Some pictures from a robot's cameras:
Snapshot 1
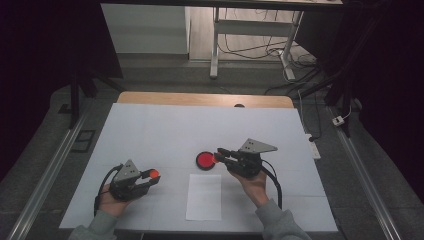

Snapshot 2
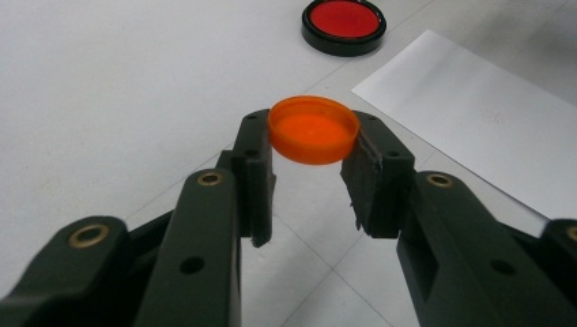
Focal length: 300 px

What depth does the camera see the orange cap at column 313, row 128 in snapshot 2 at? The orange cap at column 313, row 128 in snapshot 2 sits about 107 mm away.
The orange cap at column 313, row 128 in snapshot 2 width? Somewhere near 31 mm.
